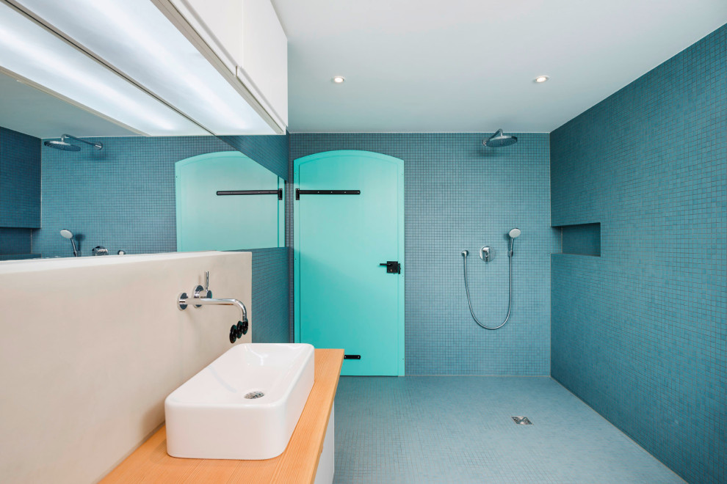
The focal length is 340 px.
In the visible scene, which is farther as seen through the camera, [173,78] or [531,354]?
[531,354]

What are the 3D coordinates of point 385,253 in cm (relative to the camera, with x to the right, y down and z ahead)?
(21, 11, 325)

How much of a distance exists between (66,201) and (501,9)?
5.80 feet

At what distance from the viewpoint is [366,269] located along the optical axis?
10.7 ft

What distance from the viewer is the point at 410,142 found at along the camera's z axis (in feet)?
10.8

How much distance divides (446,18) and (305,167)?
6.41 feet

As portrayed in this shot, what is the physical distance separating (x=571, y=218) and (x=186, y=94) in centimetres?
298

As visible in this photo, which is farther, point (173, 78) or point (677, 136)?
point (677, 136)

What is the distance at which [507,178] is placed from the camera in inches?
128

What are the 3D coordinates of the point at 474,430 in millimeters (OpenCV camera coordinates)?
(754, 1285, 2350)

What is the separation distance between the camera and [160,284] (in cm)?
101

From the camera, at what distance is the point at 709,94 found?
5.71ft

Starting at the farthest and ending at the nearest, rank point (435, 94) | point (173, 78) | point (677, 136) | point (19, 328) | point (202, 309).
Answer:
point (435, 94), point (677, 136), point (202, 309), point (173, 78), point (19, 328)

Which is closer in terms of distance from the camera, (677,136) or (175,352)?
(175,352)

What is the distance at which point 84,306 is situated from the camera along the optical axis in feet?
2.43

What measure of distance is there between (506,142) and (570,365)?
1969 mm

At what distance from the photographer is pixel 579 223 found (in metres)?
2.83

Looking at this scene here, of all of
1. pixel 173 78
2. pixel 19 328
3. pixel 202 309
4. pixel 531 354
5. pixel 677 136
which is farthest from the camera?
pixel 531 354

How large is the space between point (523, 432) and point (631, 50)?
2406 millimetres

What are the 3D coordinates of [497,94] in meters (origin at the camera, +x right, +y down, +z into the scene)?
(0.95, -1.05, 2.45)

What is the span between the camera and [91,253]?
827 mm

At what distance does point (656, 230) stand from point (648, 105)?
77 cm

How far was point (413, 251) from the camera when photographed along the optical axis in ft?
10.7
